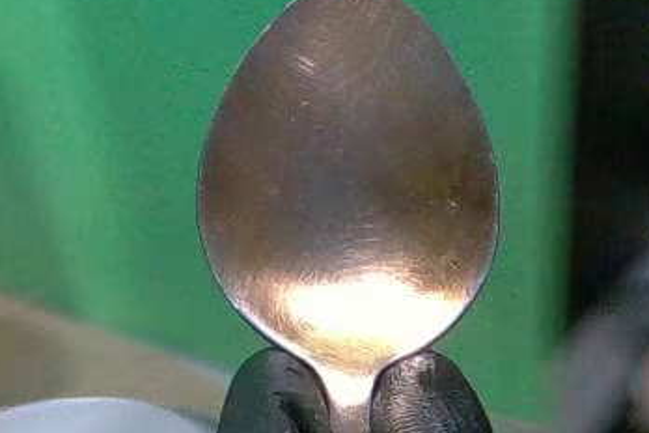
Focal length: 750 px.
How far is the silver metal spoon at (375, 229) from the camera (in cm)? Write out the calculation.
True size ≈ 4.3 cm
Edge pixels: (237, 309), (494, 161)
Size in the image = sqrt((494 - 237)^2 + (309 - 161)^2) = 297 px
Depth = focal length * true size / size in the image = 750 * 4.3 / 297 = 10.9 cm
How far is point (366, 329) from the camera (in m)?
0.103
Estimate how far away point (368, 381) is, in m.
0.101
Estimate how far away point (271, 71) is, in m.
0.110
